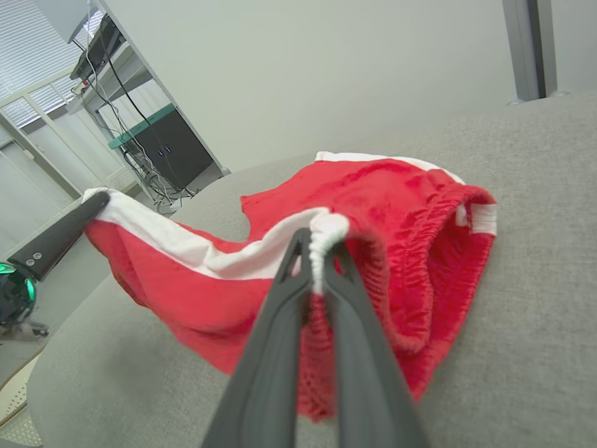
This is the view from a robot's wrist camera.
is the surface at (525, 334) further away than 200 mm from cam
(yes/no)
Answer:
no
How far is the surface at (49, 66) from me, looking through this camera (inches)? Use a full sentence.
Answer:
Along the camera's viewing axis, the surface at (49, 66) is 84.6 in out.
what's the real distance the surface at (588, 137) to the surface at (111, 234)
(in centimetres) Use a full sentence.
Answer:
In the real scene, the surface at (588, 137) and the surface at (111, 234) are separated by 37.9 cm, point to point.
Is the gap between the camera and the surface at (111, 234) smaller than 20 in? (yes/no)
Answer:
yes
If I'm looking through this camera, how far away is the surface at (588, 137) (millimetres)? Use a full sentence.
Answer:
The camera sees the surface at (588, 137) at a depth of 211 mm.
